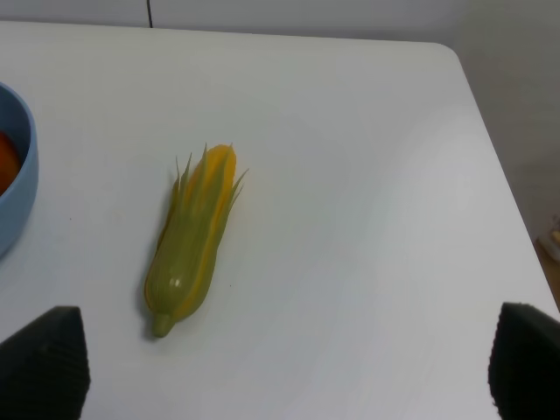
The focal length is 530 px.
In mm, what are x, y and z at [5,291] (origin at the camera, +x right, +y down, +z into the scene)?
(-221, 65, 430)

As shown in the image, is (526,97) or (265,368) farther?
(526,97)

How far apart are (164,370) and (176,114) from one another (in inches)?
11.71

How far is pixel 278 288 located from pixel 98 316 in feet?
1.150

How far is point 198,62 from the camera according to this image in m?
0.658

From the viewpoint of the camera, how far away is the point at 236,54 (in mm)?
677

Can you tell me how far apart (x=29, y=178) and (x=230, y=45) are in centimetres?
36.5

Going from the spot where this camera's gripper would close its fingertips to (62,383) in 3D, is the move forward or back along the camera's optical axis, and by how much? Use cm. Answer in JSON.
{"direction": "back", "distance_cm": 2.7}

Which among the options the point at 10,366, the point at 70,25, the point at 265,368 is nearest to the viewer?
the point at 10,366

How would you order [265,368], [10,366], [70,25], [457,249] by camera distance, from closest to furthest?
[10,366]
[265,368]
[457,249]
[70,25]

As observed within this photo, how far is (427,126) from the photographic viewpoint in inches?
24.28

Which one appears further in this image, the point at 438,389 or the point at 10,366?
the point at 438,389

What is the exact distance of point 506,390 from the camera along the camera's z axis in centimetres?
10.4

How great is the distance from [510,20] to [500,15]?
1.6 cm

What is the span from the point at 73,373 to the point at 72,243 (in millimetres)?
396

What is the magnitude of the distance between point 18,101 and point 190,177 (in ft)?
0.540

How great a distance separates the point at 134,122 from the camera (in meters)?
0.576

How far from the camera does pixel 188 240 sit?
0.424 meters

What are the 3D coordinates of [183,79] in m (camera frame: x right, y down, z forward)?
(-0.117, -0.156, 0.633)

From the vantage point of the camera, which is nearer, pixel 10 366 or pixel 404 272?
pixel 10 366

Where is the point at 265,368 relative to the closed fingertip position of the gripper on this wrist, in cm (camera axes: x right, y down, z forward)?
(-1.5, 9.1, 28.7)

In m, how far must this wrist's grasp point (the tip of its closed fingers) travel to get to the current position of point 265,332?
0.315

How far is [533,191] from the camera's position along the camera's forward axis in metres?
0.989

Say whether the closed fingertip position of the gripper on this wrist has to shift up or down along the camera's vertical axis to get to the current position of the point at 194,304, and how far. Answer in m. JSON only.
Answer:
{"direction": "down", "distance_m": 0.042}

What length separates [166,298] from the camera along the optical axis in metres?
0.395

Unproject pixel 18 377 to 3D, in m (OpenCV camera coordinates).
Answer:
(-0.044, 0.028, 0.089)

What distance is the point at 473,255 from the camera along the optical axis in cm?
49.8
